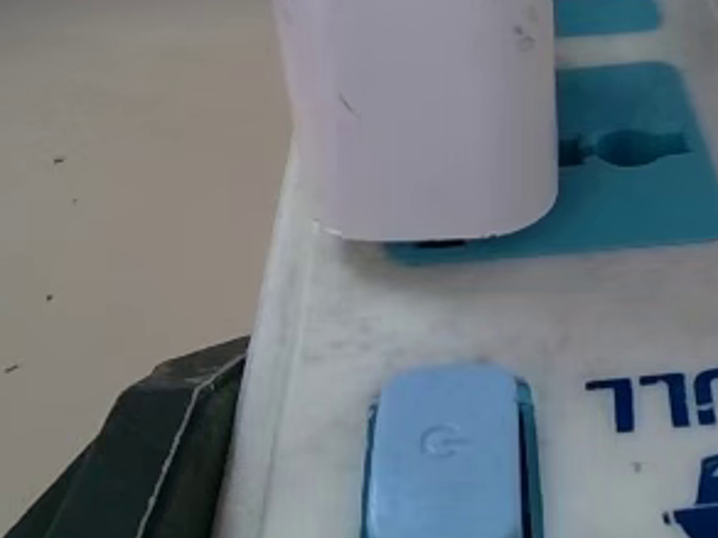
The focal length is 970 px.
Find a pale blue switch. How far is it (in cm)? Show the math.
Location: (446, 509)
Edge pixels: (370, 480), (522, 475)
Apparent size = √((522 − 370)² + (480 − 475)²) = 152 px
Real size ≈ 1.1 cm
Depth = focal length × real size ÷ apparent size = 970 × 1.1 ÷ 152 = 7.0 cm
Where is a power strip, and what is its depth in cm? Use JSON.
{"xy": [714, 382], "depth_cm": 7.8}
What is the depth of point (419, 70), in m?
0.077
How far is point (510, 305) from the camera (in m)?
0.086
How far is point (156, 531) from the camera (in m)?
0.064
